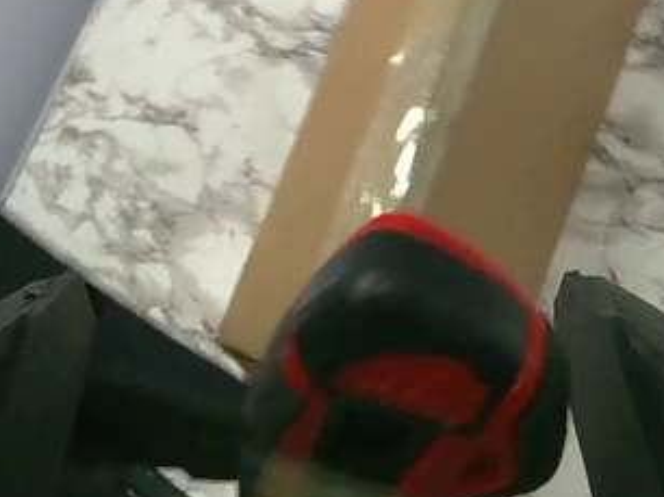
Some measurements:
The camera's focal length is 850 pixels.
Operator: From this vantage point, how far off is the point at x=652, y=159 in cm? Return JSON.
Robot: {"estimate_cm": 46.0}
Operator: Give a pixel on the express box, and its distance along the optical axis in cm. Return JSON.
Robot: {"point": [487, 29], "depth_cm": 34.1}
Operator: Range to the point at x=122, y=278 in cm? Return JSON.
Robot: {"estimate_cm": 66.2}
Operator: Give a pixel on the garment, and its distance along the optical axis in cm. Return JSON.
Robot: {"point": null, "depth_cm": null}
